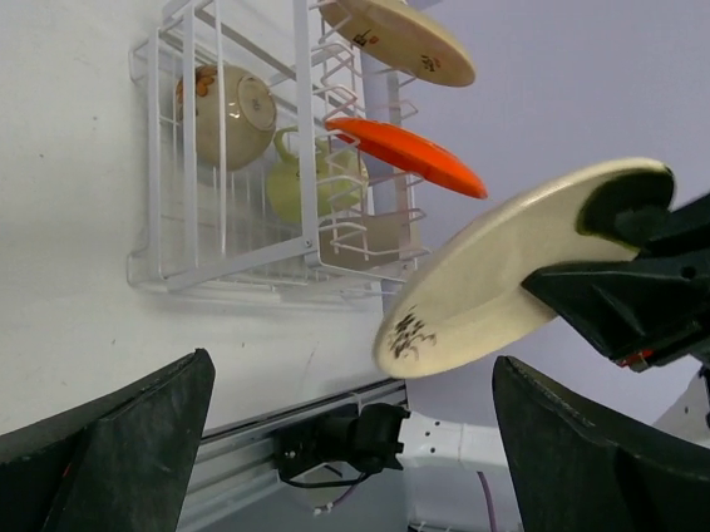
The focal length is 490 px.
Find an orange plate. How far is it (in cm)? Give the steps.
Position in the image: (393, 144)
Opposite edges: (335, 119), (485, 185)
Size in pixels = √((485 - 335)² + (185 - 119)²) = 164 px
True size ≈ 12.9 cm
Distance = focal length · true size / size in pixels = 490 · 12.9 / 164 = 38.5 cm
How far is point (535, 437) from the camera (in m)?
0.112
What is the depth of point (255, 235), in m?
0.662
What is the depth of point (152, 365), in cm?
51.4
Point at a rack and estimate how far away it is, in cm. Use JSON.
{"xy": [210, 250], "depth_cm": 59.4}
